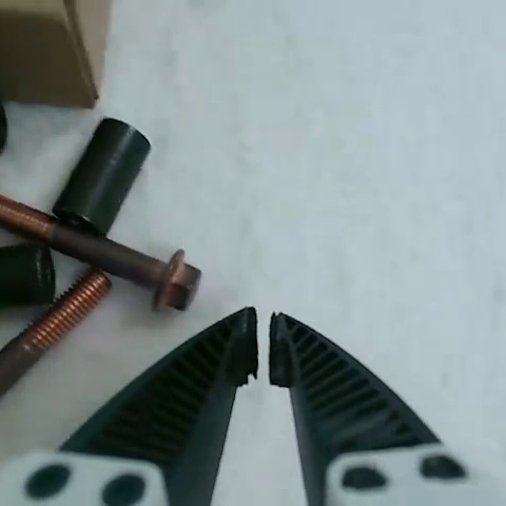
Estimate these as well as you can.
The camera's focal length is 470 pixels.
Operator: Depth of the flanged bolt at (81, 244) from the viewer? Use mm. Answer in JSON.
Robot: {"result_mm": 139}
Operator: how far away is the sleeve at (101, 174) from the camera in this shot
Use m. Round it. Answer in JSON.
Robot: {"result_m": 0.14}
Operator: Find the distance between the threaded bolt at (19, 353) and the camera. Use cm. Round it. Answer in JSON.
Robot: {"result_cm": 13}
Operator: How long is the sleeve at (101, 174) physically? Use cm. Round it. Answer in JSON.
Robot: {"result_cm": 3}
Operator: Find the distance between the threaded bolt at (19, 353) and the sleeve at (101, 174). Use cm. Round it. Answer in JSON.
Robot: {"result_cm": 5}
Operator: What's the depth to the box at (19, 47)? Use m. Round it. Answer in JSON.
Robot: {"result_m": 0.13}
